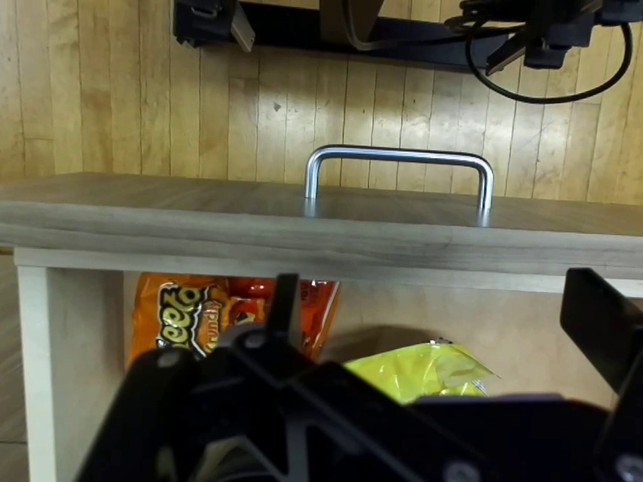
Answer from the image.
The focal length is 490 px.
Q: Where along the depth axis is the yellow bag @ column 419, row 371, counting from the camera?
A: That's 31.4 cm.
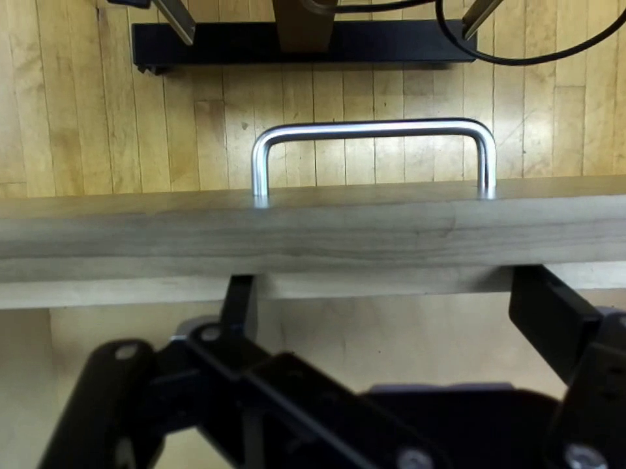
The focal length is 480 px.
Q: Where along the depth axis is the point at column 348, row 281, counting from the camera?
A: That's 14.9 cm.
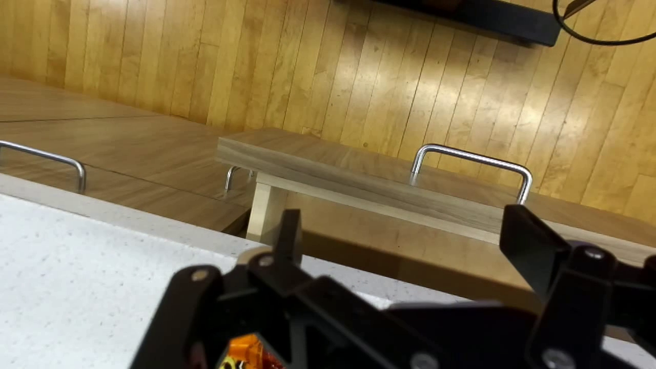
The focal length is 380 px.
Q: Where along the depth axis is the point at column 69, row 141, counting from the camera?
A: That's 56.7 cm.
